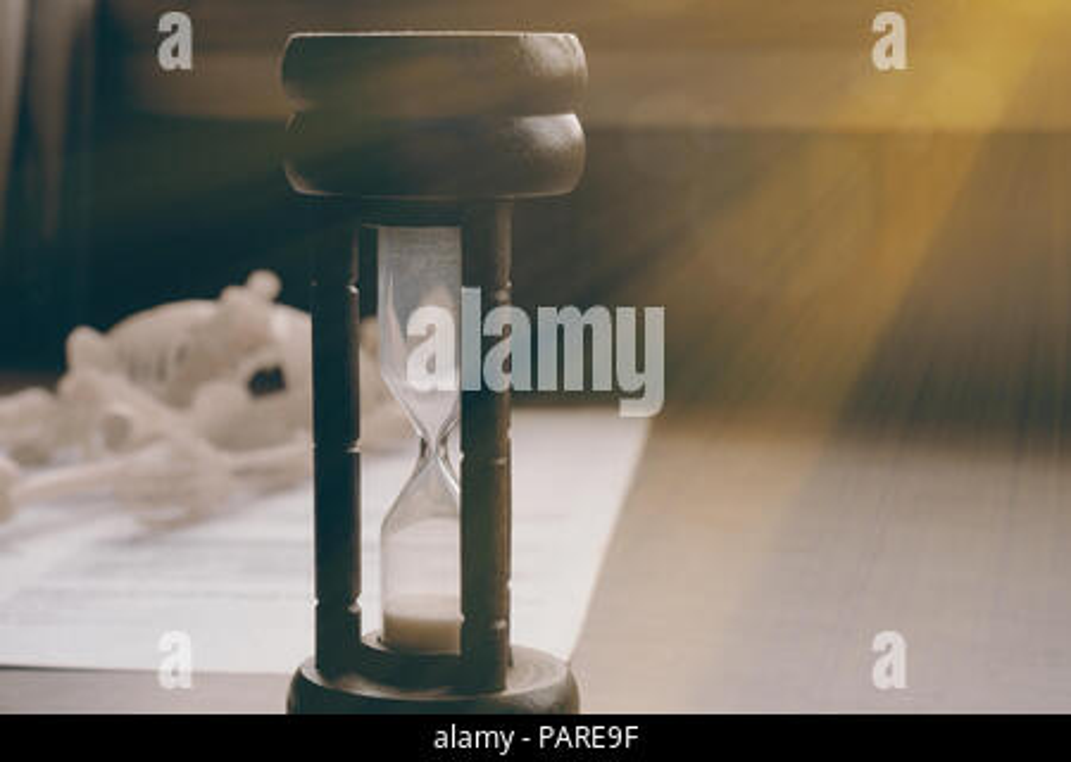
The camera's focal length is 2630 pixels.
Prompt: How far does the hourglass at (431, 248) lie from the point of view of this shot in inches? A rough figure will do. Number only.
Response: 14

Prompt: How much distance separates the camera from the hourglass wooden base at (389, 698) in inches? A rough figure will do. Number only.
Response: 14

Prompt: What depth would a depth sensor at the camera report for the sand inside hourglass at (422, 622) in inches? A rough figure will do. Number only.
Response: 15

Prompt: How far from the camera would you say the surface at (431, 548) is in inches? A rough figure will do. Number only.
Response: 15

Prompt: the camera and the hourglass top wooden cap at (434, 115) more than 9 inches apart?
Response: yes

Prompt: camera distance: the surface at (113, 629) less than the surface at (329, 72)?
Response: no

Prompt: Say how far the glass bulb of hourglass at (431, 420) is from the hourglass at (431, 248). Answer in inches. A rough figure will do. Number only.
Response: 1

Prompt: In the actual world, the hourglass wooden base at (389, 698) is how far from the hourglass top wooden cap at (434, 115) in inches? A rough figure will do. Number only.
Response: 3

